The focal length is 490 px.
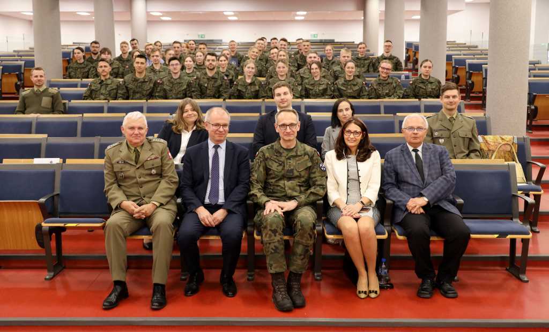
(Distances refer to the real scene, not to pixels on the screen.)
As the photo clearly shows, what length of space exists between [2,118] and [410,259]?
470cm

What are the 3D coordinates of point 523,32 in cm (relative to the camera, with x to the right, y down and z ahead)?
(272, -146, 533)

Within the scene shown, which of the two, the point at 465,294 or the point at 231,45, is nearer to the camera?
the point at 465,294

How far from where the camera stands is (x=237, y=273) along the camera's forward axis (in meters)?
3.64

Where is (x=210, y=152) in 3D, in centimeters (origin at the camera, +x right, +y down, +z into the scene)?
(-48, -10, 363)

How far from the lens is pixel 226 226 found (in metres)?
3.32

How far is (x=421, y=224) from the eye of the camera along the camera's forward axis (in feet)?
10.8

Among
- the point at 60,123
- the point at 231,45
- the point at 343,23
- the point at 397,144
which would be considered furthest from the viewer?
the point at 343,23

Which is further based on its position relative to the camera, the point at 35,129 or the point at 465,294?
the point at 35,129

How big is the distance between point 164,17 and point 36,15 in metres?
11.7

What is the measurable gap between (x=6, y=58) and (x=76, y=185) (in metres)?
10.9

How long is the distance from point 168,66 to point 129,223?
610 centimetres

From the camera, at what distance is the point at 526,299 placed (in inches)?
125

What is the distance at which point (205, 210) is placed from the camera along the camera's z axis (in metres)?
3.39

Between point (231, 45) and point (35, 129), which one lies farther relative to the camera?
point (231, 45)

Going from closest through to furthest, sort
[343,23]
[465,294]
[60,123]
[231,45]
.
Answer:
[465,294] < [60,123] < [231,45] < [343,23]

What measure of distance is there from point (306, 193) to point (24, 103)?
4.66m

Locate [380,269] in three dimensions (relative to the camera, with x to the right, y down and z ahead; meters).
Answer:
(0.74, 0.73, 3.41)

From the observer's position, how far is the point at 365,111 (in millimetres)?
6285

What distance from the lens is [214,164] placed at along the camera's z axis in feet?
11.8

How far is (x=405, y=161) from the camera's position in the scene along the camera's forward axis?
3.57 meters

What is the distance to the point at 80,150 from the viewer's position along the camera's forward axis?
474 cm

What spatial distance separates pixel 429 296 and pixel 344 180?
38.1 inches
